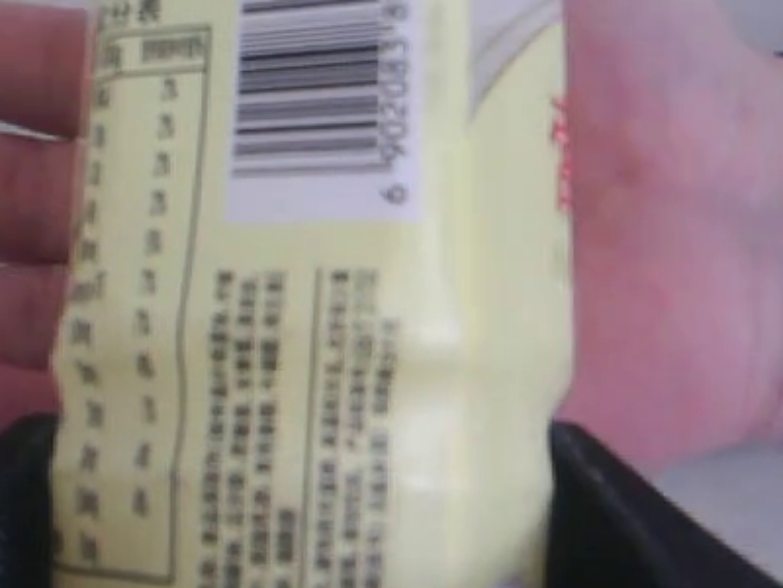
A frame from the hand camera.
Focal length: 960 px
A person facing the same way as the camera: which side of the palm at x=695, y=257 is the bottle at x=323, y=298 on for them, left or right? left
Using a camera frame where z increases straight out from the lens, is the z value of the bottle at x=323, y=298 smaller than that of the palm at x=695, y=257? yes
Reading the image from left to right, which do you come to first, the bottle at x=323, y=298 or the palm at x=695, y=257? the bottle
